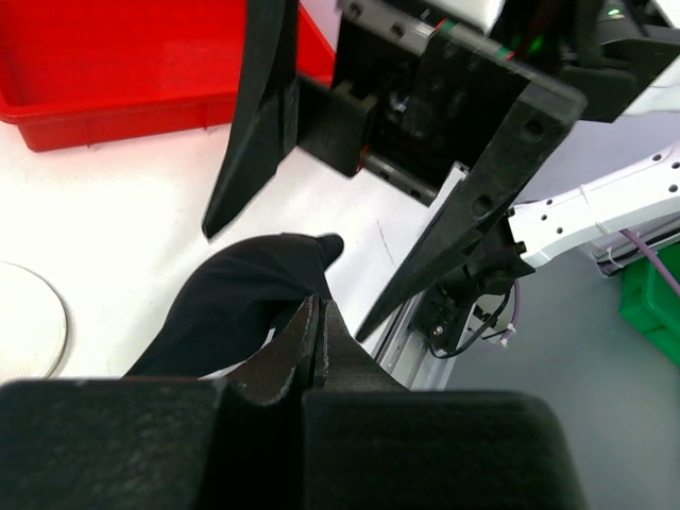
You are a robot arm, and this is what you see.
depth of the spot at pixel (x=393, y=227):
61.9 cm
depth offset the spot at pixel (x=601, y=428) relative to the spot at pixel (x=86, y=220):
12.7 cm
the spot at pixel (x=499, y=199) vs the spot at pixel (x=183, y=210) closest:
the spot at pixel (x=499, y=199)
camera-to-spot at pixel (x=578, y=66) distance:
16.3 cm
